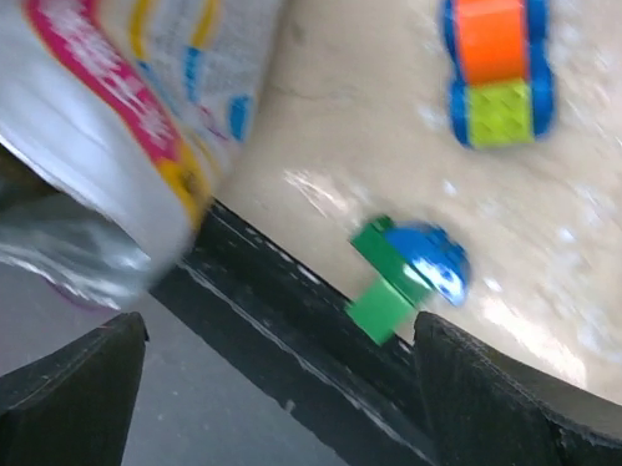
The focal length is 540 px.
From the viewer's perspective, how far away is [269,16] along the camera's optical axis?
1.133 ft

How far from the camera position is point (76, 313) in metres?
0.52

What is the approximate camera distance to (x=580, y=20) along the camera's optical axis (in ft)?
1.05

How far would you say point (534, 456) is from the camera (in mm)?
77

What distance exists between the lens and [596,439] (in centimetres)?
7.1

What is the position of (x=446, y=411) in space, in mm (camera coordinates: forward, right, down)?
(115, 29, 38)

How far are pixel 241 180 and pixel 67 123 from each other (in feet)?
0.76

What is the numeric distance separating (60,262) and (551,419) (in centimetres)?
20.0

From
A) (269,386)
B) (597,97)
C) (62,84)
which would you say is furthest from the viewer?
(269,386)

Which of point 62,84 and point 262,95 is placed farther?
point 262,95

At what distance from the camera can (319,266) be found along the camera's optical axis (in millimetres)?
412

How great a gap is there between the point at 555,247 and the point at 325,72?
0.19 meters

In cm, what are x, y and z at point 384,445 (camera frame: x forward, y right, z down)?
(40.9, 5.6, 16.2)

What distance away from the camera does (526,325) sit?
0.36 m

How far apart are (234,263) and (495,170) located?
0.21 m

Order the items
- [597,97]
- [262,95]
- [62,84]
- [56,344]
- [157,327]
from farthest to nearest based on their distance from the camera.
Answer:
[56,344]
[157,327]
[262,95]
[597,97]
[62,84]

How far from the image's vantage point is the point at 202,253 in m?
0.45

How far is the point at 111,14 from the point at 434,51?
0.688 ft

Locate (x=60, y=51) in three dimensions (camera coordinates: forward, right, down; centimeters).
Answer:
(19.9, -9.4, -6.8)

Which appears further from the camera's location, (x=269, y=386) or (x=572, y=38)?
(x=269, y=386)

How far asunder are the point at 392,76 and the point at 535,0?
0.323ft

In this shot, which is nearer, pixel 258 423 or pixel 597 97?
pixel 597 97

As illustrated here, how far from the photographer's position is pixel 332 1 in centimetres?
37.4
